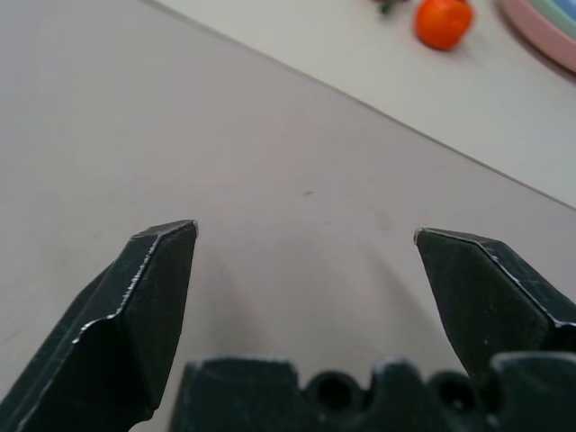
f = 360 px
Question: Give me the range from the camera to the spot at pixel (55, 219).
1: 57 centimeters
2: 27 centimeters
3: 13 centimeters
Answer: 3

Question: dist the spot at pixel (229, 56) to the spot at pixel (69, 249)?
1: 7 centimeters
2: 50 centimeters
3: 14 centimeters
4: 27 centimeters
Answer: 3

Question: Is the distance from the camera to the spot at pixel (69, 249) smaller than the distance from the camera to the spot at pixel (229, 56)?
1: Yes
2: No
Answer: 1

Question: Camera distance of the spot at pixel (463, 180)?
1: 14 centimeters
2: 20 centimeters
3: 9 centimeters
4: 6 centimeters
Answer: 2

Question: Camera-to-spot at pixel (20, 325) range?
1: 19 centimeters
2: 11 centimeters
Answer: 2

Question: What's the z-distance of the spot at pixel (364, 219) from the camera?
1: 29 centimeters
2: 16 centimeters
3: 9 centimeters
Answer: 2

